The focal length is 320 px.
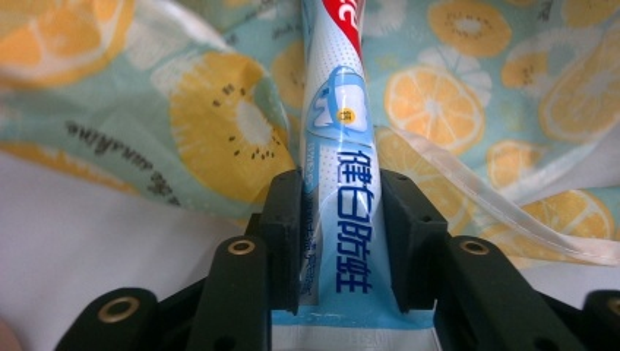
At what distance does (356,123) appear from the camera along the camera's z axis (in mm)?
84

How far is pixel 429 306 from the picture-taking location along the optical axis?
2.95 inches

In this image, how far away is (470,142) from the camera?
0.499ft

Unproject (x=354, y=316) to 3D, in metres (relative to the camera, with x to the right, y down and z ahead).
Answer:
(0.011, 0.034, 0.076)

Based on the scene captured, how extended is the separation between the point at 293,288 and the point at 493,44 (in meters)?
0.176

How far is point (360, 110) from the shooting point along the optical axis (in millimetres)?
86

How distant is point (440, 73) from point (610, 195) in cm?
9.5

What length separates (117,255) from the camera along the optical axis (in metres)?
0.124

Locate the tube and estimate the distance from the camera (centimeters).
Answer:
[339, 146], 8.1 centimeters

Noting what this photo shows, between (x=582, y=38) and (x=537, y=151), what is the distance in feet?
0.225

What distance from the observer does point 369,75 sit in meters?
0.164

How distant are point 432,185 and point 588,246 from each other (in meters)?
0.073

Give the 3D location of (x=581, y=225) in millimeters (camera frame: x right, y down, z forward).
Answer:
(119, 22, 138)

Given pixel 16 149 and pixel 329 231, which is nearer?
pixel 329 231

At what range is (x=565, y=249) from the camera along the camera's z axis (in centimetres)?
13.4

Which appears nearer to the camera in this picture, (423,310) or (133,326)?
(133,326)

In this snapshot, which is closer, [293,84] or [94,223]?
[94,223]

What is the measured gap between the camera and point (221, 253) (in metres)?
0.067
